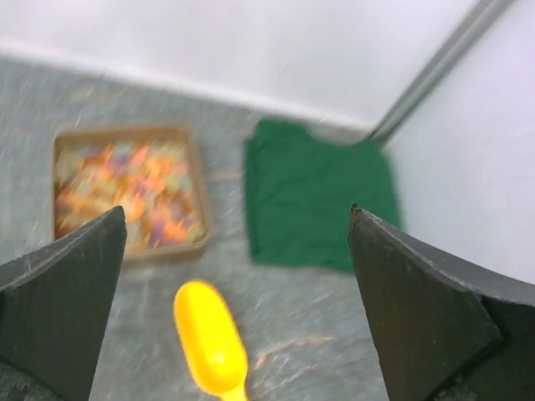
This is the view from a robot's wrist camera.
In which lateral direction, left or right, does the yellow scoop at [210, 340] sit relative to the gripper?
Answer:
Left
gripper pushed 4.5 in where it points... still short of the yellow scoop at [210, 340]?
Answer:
Nope
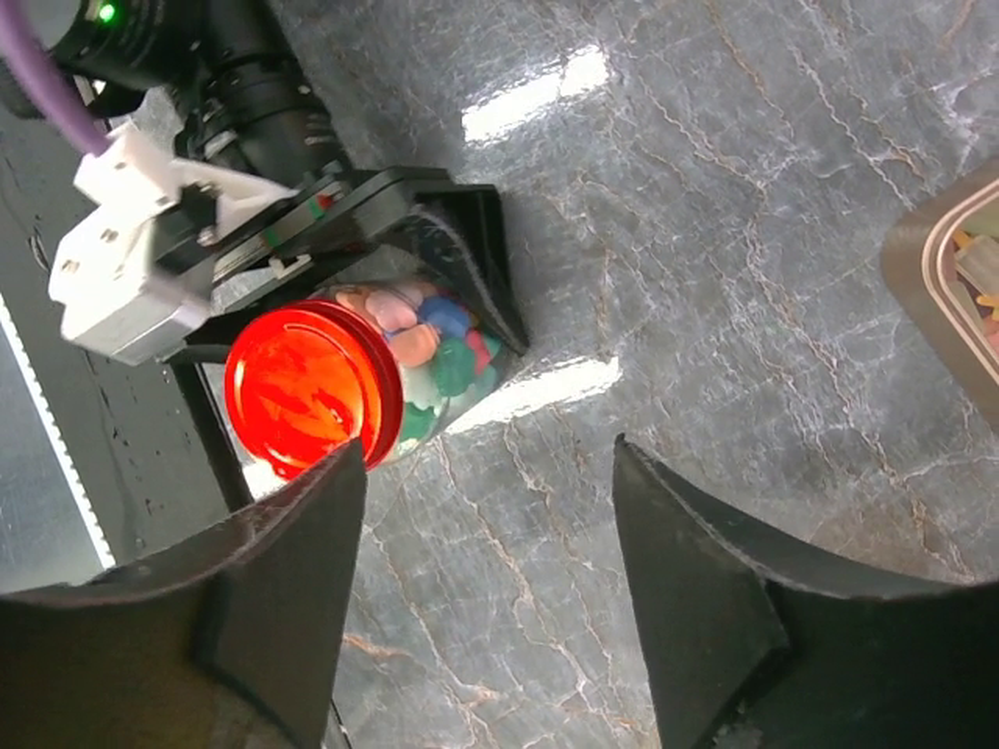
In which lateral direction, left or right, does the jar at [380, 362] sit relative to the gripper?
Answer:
Left
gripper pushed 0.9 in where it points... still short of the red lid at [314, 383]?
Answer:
Yep
